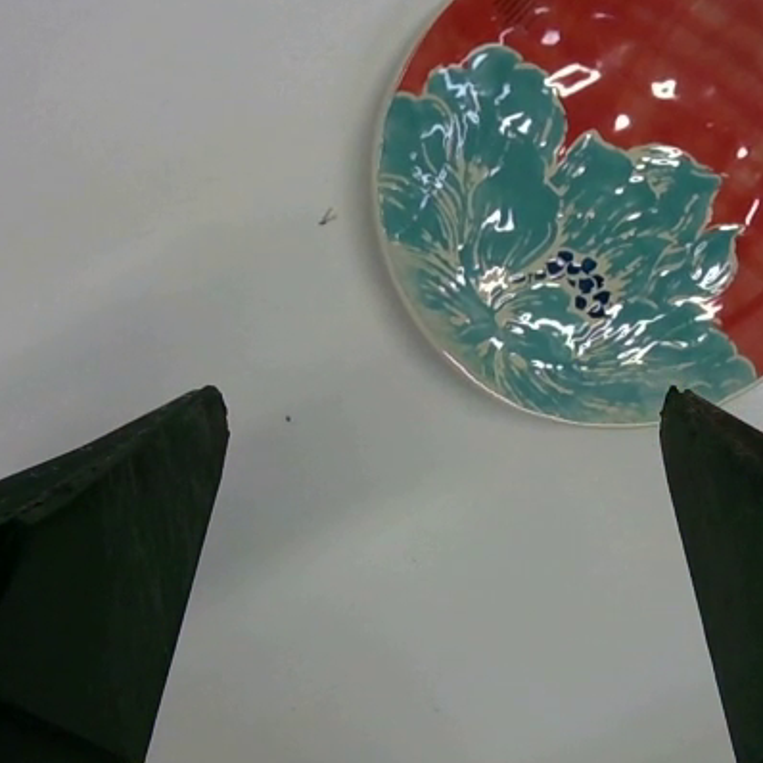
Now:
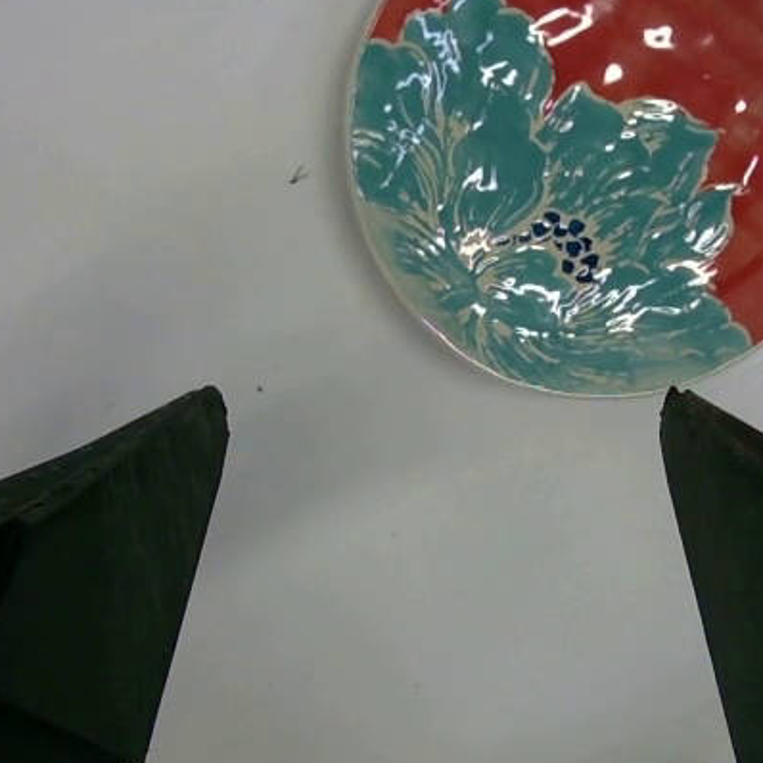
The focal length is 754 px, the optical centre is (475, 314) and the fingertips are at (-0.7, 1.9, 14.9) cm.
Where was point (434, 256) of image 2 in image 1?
[454, 292]
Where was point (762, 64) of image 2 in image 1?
[761, 113]
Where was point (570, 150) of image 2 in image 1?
[582, 193]
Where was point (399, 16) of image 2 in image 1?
[424, 71]
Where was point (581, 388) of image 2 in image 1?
[594, 418]
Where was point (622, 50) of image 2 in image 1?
[630, 101]
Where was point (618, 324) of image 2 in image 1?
[629, 357]
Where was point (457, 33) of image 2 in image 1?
[476, 86]
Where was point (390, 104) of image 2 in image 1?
[415, 152]
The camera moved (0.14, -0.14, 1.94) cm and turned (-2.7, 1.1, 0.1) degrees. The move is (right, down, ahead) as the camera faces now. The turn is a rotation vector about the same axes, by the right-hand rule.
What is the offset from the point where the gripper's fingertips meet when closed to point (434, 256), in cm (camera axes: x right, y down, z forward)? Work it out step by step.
In image 1: (454, 292)
Lens distortion: small
With the camera's turn undone = (454, 292) rotated by (2.7, -1.1, -0.1) degrees = (439, 256)
Parallax in x = 439 - 434 = 5 px, too small to triangulate
Depth by eye: about 31.3 cm
Right of the camera = (x - centre x) * depth / focal length = (434 - 475) * 31.3 / 754 = -1.7 cm
Down from the camera = (y - centre y) * depth / focal length = (256 - 314) * 31.3 / 754 = -2.4 cm
From the fingertips = (right, down, depth) - fingertips = (-1.7, -2.4, 31.3) - (-0.7, 1.9, 14.9) = (-1.0, -4.3, 16.4) cm
Between the fingers? no
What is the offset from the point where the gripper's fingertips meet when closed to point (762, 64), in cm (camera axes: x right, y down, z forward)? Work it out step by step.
In image 1: (761, 113)
Lens distortion: small
With the camera's turn undone = (761, 113) rotated by (2.7, -1.1, -0.1) degrees = (748, 76)
Parallax in x = 748 - 762 = -14 px
Pixels from centre = 748 - 475 = 273 px
Depth = (focal length * move right - pixels from centre * move ahead) / parallax = (754 * 0.14 - 273 * 1.94) / (-14) = (105.56 - 529.62) / (-14) = -424.06 / (-14) = 30.3 cm
Right of the camera: about 11.6 cm
Down from the camera: about -10.2 cm
From the fingertips = (right, down, depth) - fingertips = (11.6, -10.2, 30.3) - (-0.7, 1.9, 14.9) = (12.3, -12.1, 15.4) cm
Between the fingers? no
